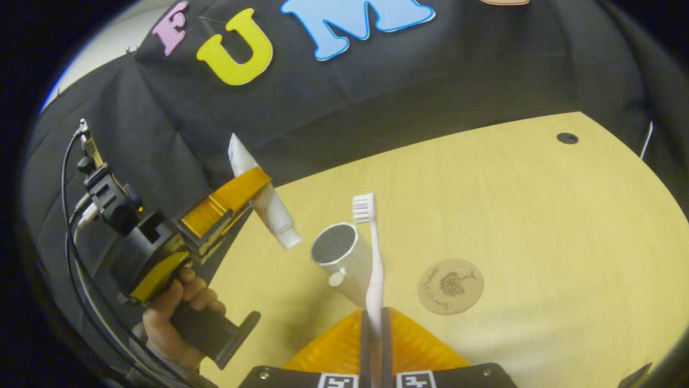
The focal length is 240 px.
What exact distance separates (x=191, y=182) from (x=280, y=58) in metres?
0.722

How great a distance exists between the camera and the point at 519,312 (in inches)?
7.69

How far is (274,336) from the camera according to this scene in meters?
0.337

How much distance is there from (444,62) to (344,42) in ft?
0.860

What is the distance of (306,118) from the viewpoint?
0.708 meters

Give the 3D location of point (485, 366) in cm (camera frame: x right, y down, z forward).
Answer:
(5.1, 7.2, 5.3)

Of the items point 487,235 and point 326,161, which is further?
point 326,161

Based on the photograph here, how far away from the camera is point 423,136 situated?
629 millimetres

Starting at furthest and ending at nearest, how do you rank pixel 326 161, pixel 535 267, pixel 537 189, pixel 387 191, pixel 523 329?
pixel 326 161 → pixel 387 191 → pixel 537 189 → pixel 535 267 → pixel 523 329

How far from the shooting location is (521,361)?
0.141m

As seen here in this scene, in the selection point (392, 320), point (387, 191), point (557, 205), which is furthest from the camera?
point (387, 191)

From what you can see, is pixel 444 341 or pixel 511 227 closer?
pixel 444 341

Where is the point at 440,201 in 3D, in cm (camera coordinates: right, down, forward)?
(18.8, 1.4, 43.7)

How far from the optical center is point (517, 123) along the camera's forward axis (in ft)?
1.718

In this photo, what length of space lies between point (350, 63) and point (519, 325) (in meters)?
0.709

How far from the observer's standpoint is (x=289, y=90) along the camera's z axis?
65.8 centimetres

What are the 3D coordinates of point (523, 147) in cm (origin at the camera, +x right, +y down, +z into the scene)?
(41.7, -13.8, 43.6)

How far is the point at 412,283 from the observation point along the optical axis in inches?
12.47

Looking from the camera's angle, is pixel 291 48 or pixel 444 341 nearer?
pixel 444 341

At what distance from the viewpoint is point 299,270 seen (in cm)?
45.8

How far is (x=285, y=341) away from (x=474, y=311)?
30.7 centimetres

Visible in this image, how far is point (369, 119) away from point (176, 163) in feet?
2.841

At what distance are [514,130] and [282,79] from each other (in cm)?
69.6
